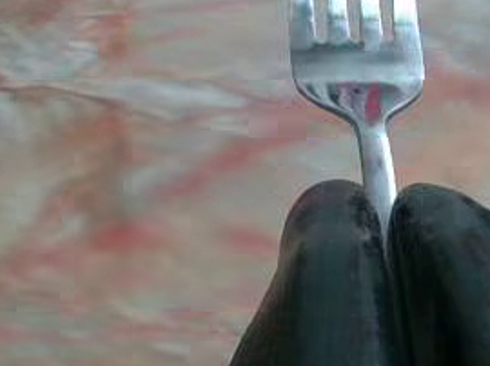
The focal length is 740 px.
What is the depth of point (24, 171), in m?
0.381
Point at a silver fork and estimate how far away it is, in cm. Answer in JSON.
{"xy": [365, 80], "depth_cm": 12.6}
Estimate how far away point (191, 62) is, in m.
0.522
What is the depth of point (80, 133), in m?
0.422
